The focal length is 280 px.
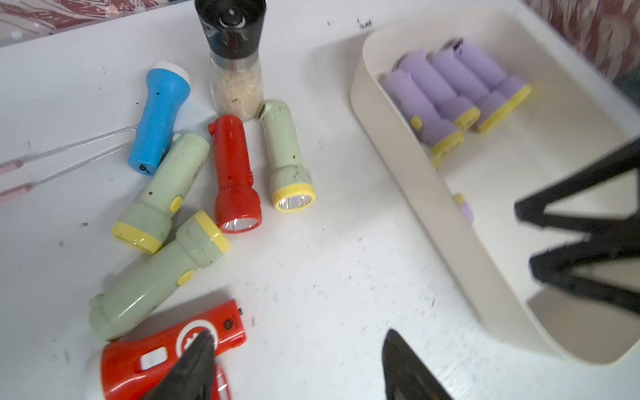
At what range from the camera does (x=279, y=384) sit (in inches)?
10.27

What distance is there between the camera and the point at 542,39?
522 millimetres

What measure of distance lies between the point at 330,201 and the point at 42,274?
0.952 feet

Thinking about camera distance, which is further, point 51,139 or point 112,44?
point 112,44

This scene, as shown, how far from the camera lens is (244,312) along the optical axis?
0.895 feet

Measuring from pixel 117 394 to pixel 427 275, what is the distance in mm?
296

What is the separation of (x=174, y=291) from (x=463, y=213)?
26.8 centimetres

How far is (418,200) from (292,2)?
1.153 feet

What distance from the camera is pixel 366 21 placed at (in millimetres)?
451

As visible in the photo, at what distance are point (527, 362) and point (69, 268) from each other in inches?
18.23

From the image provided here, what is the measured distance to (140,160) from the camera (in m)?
0.26

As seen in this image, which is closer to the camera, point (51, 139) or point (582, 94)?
point (51, 139)

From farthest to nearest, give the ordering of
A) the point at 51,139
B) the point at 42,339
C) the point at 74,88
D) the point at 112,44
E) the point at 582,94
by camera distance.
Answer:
the point at 582,94, the point at 112,44, the point at 74,88, the point at 51,139, the point at 42,339

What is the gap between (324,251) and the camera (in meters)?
0.31

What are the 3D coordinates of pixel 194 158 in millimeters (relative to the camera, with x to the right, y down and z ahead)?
(-131, -41, 279)

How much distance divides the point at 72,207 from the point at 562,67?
0.59 m

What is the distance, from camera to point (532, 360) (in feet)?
1.05

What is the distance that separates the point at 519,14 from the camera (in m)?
0.54

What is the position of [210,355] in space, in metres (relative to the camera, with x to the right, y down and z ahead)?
(-0.034, 0.044, 0.086)

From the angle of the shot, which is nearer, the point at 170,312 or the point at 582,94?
the point at 170,312

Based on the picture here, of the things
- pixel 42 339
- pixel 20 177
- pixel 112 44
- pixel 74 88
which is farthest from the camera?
pixel 112 44

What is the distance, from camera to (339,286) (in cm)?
30.1

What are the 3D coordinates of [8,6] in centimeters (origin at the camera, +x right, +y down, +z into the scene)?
(-39.3, -22.9, 30.7)
